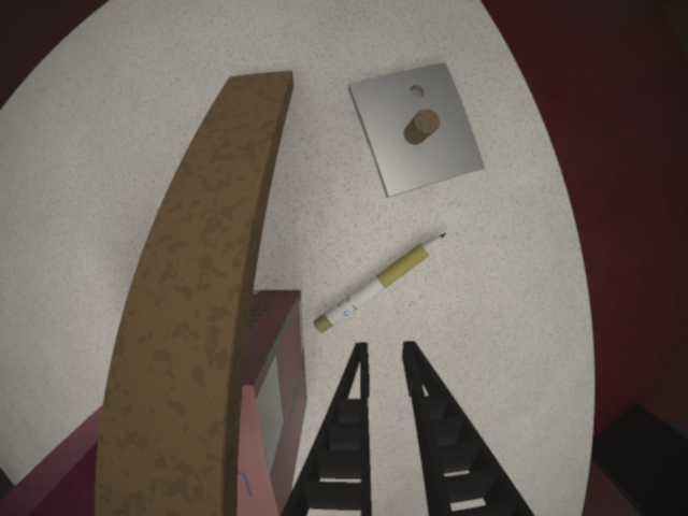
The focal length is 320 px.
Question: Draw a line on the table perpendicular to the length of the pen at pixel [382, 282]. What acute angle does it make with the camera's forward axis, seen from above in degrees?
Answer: 37°

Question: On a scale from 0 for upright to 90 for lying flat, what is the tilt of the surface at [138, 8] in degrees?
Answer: 90°

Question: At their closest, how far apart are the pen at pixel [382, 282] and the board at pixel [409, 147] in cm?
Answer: 3.1 centimeters

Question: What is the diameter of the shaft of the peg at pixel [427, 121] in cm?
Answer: 1.3 centimeters

